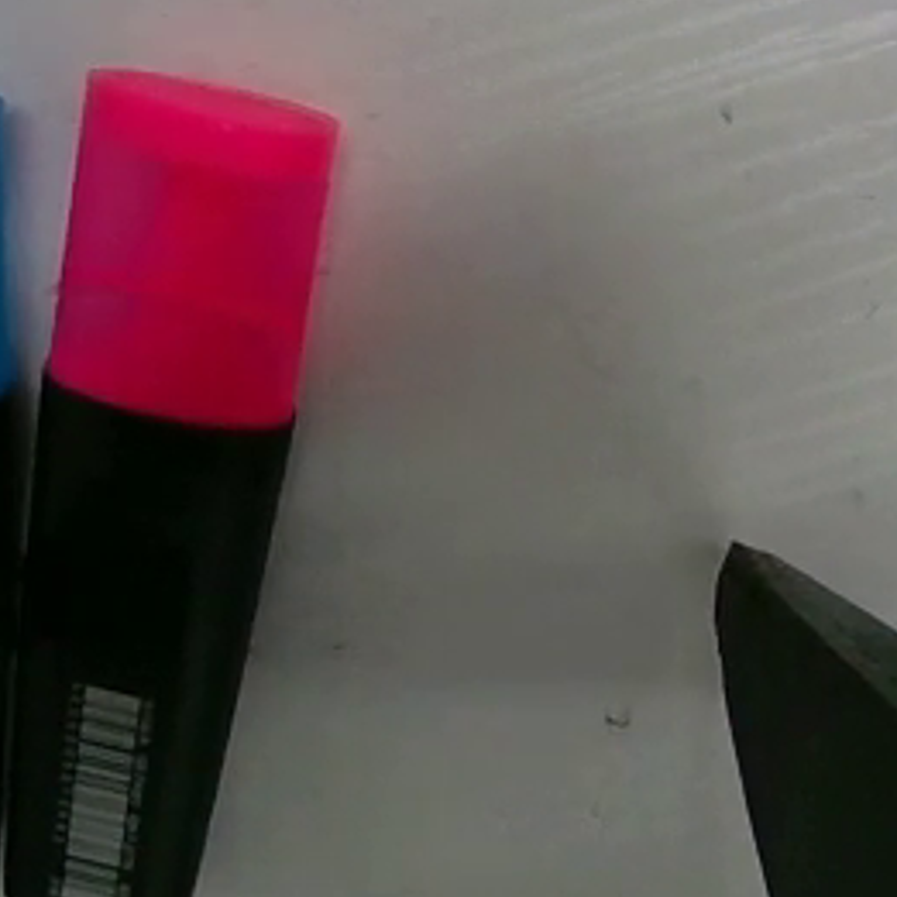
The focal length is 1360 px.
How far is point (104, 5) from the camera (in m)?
0.14
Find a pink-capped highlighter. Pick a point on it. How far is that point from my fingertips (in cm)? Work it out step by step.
Where the fingertips would meet: at (361, 588), depth ≈ 14.9 cm
Pink-capped highlighter: at (201, 180), depth ≈ 13.1 cm
Forward = object depth - fingertip depth = 13.1 - 14.9 = -1.8 cm
Right of the fingertips ≈ -1.5 cm
Down from the fingertips ≈ -4.1 cm
Straight-line distance = sqrt(forward^2 + right^2 + down^2) = sqrt((-1.8)^2 + (-1.5)^2 + (-4.1)^2) = 4.7 cm
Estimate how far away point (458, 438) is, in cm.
15.3
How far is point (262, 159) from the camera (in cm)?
13.1
